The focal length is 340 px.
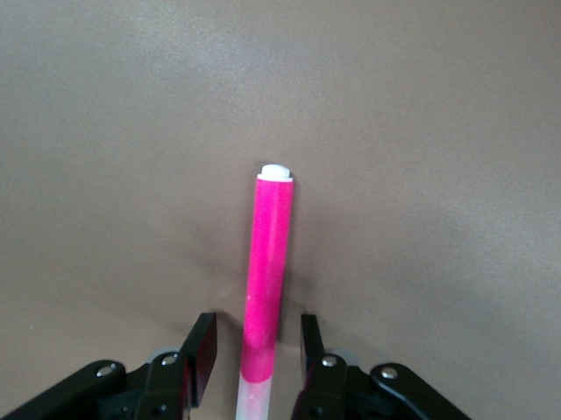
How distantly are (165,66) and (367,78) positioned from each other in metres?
0.09

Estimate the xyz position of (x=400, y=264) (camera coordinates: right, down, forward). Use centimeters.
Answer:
(5.2, 2.3, 14.9)

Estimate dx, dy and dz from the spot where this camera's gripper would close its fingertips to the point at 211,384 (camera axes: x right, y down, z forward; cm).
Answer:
(-2.4, 2.5, 0.0)

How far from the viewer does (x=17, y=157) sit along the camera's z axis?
0.15m

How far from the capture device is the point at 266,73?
0.14 meters

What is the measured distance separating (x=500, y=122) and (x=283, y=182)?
9.2cm

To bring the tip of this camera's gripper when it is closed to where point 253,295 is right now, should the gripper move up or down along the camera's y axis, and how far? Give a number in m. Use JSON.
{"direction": "up", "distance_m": 0.024}

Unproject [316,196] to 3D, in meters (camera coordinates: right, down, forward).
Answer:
(0.014, -0.006, 0.147)

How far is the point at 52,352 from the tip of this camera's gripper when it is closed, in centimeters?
10.5

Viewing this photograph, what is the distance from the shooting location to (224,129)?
145 mm

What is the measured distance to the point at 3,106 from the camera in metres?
0.15

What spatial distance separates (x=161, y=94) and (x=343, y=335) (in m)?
0.13

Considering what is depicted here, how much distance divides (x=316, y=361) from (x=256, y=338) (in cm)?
3.8

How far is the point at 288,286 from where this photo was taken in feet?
0.50

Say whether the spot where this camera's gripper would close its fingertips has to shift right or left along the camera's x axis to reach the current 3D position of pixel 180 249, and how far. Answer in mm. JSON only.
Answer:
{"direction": "left", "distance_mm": 36}

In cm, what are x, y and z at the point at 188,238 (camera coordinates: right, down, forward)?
(-4.2, 1.2, 15.4)

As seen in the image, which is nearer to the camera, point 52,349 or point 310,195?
point 310,195

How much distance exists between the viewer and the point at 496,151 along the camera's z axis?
13.9 cm

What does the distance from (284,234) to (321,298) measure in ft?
0.12

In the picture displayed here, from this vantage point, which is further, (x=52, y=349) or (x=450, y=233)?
(x=52, y=349)

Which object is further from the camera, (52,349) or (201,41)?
(52,349)

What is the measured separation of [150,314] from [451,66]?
0.17m

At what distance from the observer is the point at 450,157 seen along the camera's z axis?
0.14m

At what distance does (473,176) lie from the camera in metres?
0.14

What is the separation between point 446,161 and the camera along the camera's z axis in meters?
0.14
